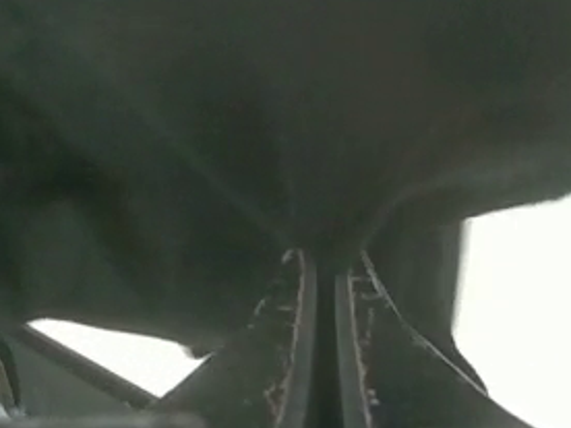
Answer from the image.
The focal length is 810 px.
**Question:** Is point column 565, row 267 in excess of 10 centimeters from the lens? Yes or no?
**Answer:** yes

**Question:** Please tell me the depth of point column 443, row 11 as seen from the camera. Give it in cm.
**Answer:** 22 centimeters

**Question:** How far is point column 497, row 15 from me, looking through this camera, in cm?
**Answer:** 21 centimeters

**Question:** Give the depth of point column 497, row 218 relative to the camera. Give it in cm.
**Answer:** 27 centimeters

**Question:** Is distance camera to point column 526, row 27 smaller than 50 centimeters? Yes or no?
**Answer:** yes

